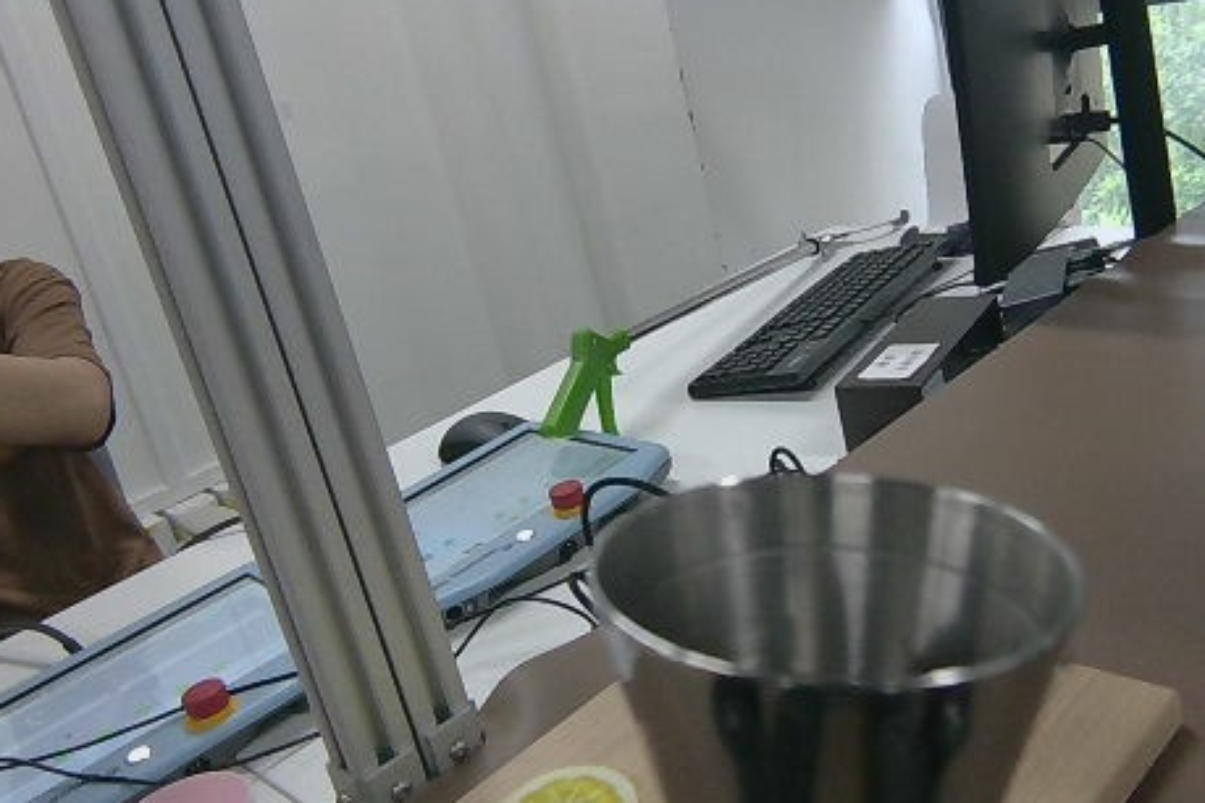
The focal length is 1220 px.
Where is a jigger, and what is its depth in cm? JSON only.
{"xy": [836, 641], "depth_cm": 18.2}
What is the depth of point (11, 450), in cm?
135.0
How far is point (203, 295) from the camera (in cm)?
48.5
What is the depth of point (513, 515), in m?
1.029
